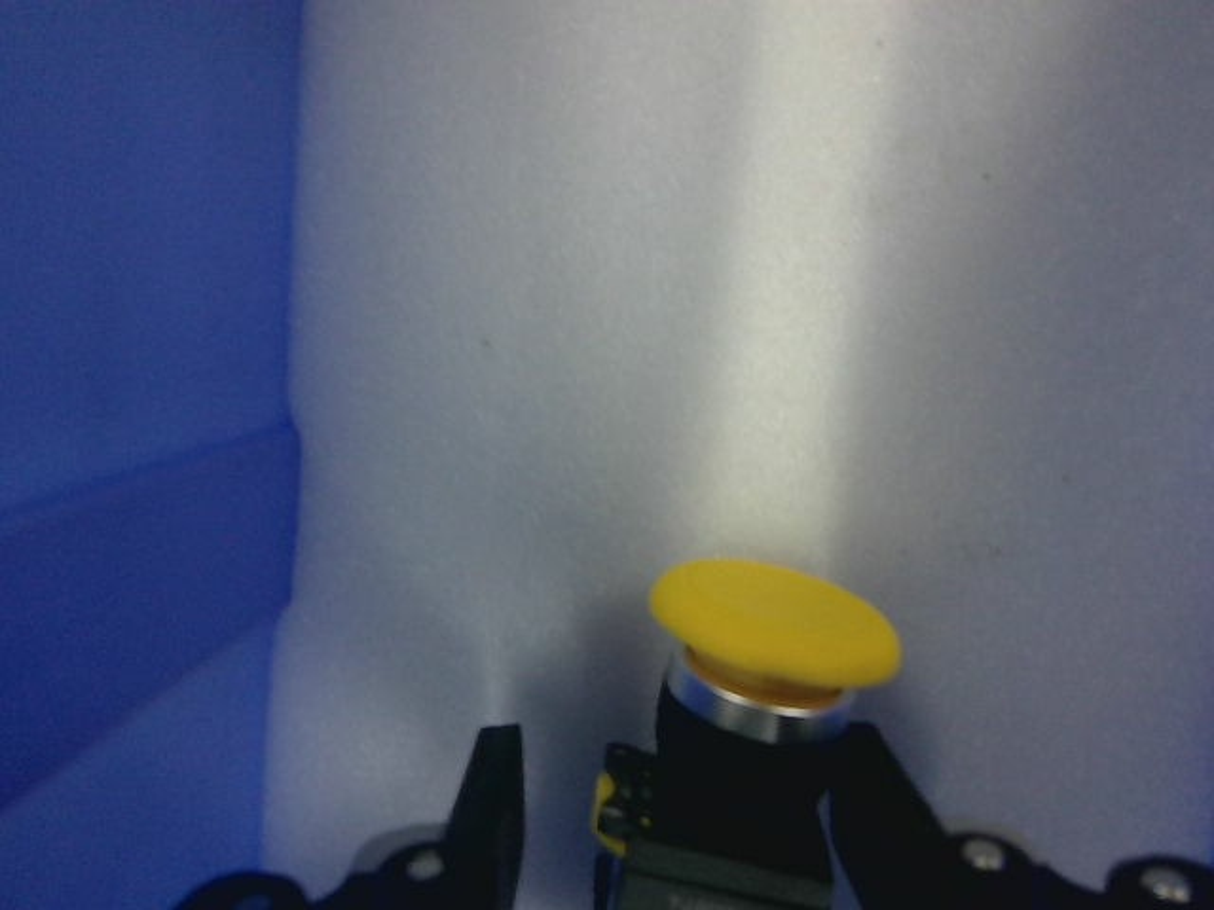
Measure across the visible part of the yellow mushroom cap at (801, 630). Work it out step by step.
Physical size ≈ 4.5 cm
Edge pixels: (652, 597), (900, 652)
Size in the image = √((900 − 652)² + (652 − 597)²) = 254 px
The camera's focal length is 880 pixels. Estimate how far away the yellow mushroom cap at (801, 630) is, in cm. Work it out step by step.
Distance from the camera = focal length × physical size ÷ size in the image = 880 × 4.5 ÷ 254 = 15.6 cm
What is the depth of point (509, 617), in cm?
17.0
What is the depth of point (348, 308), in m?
0.164
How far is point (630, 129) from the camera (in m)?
0.157
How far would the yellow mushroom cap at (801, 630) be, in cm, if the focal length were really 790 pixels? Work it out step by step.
Distance from the camera = focal length × physical size ÷ size in the image = 790 × 4.5 ÷ 254 = 14.0 cm
